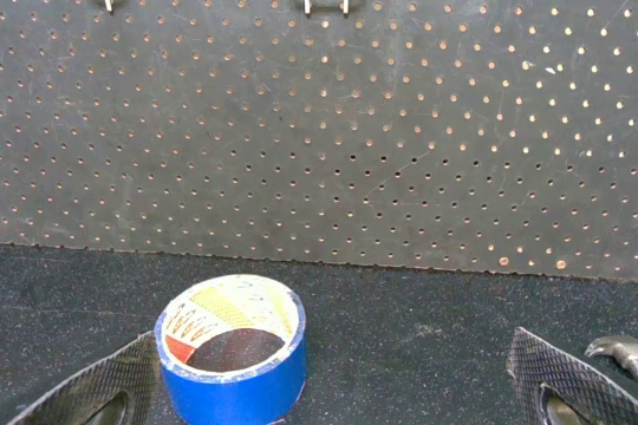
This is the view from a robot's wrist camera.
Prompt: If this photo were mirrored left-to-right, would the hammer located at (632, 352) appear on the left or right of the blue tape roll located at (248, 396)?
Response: left

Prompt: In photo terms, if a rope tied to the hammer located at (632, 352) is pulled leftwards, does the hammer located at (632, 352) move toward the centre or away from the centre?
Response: toward the centre

